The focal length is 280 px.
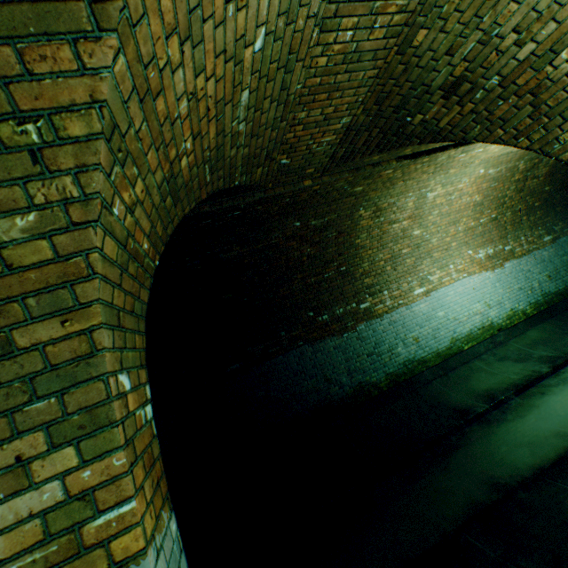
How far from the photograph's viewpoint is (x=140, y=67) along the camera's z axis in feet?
3.65

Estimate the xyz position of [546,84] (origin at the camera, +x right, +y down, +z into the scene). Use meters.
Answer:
(2.41, -1.83, 2.61)

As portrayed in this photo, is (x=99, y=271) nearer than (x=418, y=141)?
Yes

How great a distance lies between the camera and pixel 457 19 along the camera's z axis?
2318 millimetres

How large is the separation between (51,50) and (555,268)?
460 inches

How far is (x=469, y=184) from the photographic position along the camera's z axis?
23.3ft

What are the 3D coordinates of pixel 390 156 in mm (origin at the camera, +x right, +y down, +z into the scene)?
(1717, -2044, 4559)

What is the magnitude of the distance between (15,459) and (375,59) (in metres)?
3.53

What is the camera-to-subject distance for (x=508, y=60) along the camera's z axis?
8.38ft

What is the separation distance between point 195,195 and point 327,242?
165 inches

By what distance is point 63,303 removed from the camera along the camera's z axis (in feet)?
3.46

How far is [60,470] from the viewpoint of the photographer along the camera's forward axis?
1.02 meters

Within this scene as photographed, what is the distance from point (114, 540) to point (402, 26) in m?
3.65

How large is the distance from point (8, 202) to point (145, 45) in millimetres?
769

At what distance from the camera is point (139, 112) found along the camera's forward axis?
1.21 meters

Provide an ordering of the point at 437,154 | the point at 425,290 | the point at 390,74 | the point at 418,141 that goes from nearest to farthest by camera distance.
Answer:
the point at 390,74 < the point at 418,141 < the point at 437,154 < the point at 425,290

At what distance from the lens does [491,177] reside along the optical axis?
731 centimetres

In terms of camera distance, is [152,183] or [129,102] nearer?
[129,102]

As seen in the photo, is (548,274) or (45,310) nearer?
(45,310)

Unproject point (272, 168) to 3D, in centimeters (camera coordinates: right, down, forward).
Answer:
(-14, -147, 360)

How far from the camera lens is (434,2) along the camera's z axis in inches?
85.8

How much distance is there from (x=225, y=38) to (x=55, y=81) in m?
1.05

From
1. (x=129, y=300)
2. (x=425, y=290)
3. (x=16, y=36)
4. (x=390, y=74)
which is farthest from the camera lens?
(x=425, y=290)
